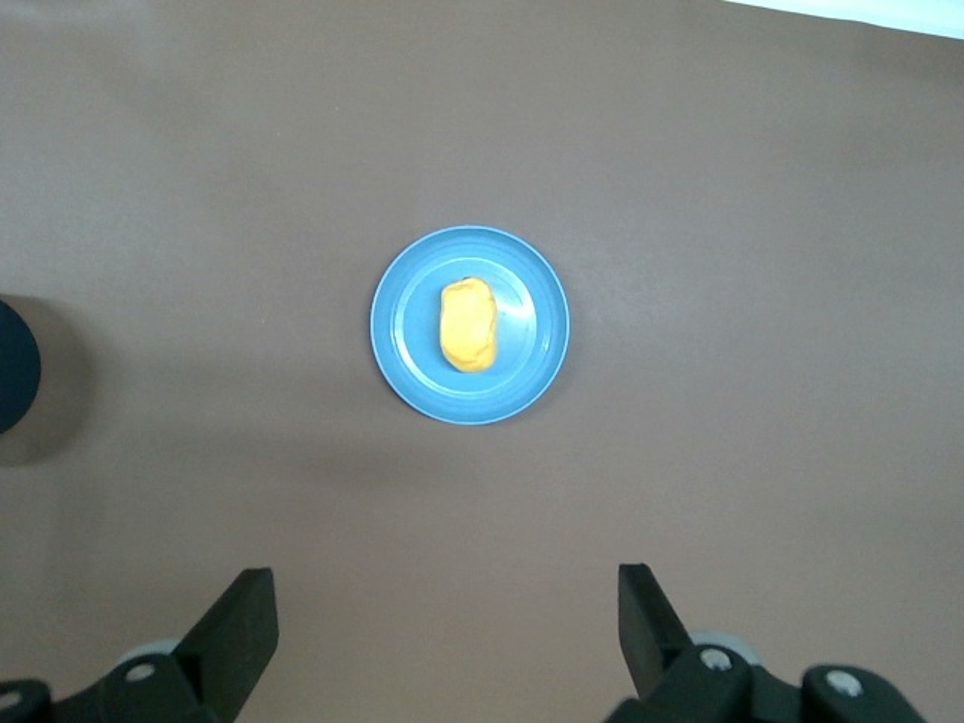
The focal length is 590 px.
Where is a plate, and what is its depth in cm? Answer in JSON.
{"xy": [443, 392], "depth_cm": 59.6}
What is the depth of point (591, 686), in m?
0.628
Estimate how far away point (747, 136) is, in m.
0.602
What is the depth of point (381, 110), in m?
0.587
